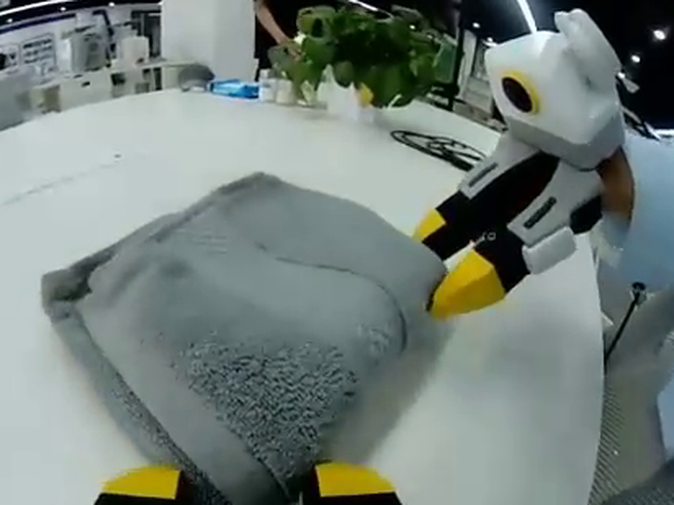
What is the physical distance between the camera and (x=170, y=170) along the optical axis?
36.5cm

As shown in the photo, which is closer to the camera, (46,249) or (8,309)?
(8,309)

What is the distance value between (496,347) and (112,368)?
9.23 inches

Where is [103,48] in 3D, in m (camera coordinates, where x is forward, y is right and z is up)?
(2.463, -2.108, 2.197)

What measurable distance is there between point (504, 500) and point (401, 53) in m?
0.75

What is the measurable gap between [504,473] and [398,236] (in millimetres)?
146

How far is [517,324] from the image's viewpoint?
9.96 inches

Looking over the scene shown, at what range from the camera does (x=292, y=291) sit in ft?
0.50

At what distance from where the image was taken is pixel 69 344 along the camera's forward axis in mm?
125

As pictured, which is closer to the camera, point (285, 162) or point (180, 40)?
point (285, 162)

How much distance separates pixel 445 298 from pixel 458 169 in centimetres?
50.5

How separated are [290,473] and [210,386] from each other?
0.04m

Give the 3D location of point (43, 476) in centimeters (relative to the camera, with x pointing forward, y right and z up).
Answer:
(8.4, -12.1, -9.3)

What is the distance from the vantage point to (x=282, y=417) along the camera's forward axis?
0.321 feet

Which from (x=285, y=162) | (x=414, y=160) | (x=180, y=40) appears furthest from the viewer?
(x=180, y=40)

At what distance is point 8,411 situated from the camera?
100 millimetres

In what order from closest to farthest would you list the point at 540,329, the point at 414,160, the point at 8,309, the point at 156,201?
1. the point at 8,309
2. the point at 540,329
3. the point at 156,201
4. the point at 414,160

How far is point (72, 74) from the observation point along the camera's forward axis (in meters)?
2.03

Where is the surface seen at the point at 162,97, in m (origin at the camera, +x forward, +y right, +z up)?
(0.811, -0.448, 0.452)

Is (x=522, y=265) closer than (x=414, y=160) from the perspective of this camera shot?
Yes

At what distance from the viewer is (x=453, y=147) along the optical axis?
78.0 cm

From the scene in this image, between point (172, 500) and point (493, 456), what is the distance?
16.0 cm

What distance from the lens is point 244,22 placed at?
2.89m
